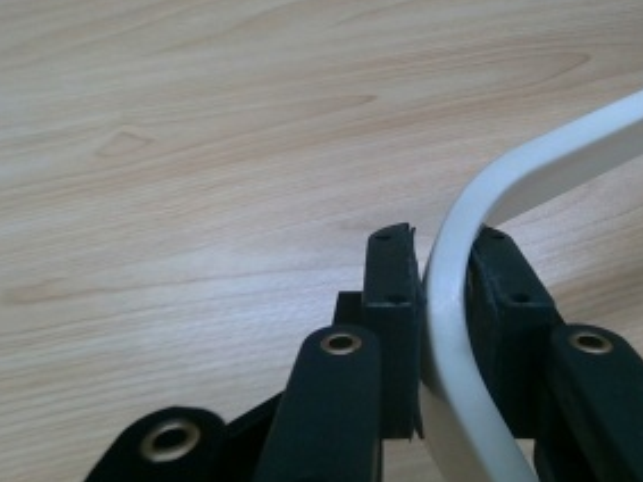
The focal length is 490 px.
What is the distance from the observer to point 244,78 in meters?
0.217

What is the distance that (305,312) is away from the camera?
0.548ft

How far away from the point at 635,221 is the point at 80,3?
265 mm

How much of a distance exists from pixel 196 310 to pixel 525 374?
0.399 feet

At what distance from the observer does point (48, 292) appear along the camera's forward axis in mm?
181

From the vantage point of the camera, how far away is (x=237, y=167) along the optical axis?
0.646 feet

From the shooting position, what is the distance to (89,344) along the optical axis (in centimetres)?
17.1

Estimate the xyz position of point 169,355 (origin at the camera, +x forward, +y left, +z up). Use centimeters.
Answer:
(16.6, 4.8, -3.7)

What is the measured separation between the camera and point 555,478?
6.4cm

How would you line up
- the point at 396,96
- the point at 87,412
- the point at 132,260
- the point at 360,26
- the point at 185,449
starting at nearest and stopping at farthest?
the point at 185,449 → the point at 87,412 → the point at 132,260 → the point at 396,96 → the point at 360,26

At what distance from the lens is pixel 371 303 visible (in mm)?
79

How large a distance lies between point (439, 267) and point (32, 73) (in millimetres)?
216

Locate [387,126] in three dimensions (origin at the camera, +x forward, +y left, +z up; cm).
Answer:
(19.8, -2.7, 4.7)

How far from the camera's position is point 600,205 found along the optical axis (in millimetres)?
172

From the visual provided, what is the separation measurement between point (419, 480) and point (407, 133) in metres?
0.126

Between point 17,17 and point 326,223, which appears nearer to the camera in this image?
point 326,223

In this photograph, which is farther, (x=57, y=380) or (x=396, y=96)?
(x=396, y=96)
